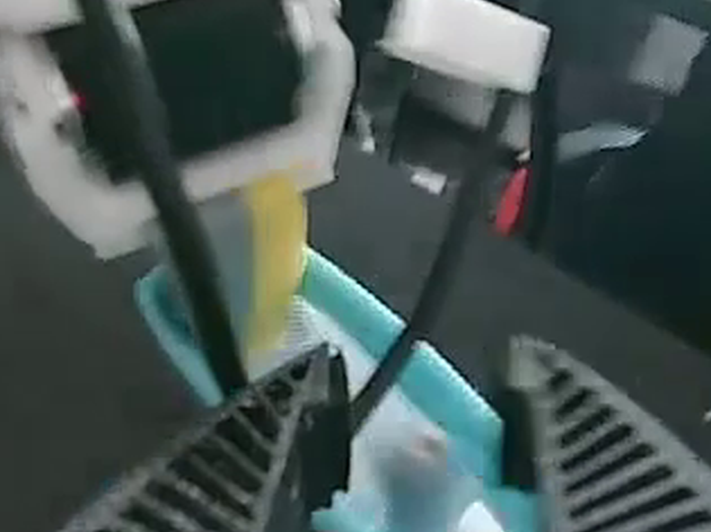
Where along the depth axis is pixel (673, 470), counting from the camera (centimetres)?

10.2 cm

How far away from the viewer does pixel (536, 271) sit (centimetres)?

54.6 cm

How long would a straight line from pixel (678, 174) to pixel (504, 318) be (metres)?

0.347 m

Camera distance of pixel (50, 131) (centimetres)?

14.8 cm

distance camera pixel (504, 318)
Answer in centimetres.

49.7 cm

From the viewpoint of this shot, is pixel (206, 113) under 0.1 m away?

no

